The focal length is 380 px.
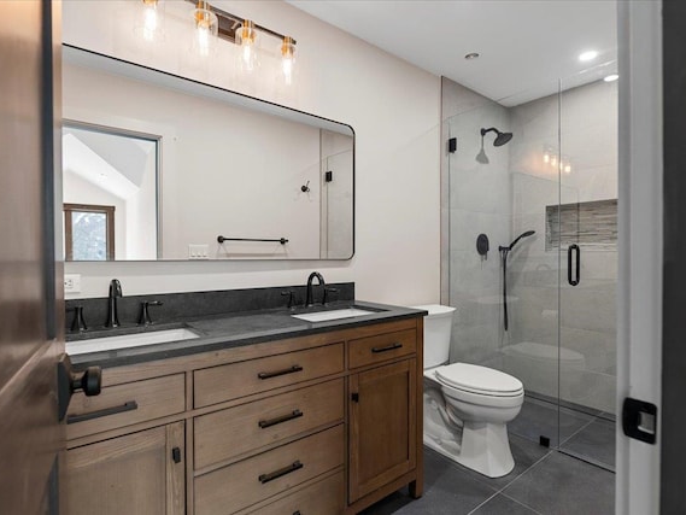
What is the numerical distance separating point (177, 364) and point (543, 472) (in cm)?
203

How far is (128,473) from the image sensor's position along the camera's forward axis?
1.14 meters

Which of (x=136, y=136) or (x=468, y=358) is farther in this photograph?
(x=468, y=358)

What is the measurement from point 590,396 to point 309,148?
256cm

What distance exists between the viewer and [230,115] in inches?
75.1

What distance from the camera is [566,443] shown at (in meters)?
2.36

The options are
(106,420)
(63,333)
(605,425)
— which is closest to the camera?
(63,333)

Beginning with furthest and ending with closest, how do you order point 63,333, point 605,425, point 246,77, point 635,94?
1. point 605,425
2. point 246,77
3. point 63,333
4. point 635,94

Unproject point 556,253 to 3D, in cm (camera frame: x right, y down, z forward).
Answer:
(158, -3, 274)

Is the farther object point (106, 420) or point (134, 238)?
point (134, 238)

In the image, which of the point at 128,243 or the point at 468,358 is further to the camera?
the point at 468,358

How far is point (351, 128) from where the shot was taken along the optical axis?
2332 mm

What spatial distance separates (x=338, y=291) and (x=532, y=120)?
2.16 m

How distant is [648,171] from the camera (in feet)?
1.61

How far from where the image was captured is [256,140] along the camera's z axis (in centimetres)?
199

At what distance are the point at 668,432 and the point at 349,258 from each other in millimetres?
1885

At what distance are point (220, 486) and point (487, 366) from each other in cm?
229

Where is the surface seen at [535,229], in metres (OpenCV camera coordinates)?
(1.50, -0.22, 2.89)

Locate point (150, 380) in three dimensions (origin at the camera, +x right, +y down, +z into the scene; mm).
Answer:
(-572, 366, 1157)

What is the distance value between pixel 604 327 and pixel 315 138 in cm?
233

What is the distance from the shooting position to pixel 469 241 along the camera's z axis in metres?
2.97

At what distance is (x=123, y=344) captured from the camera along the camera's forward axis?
1.46 meters

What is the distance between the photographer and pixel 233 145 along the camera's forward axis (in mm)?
1922
